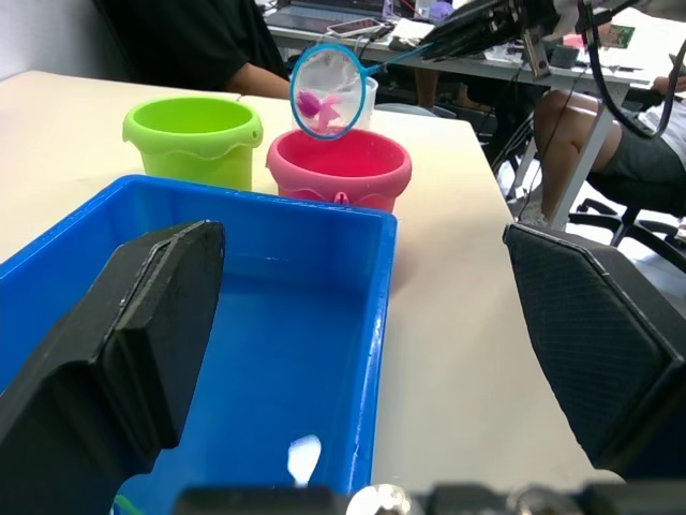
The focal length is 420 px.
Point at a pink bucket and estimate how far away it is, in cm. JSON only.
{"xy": [362, 168], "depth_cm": 35.8}
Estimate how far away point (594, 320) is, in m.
0.068
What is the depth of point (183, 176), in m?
0.335
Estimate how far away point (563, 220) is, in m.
1.313
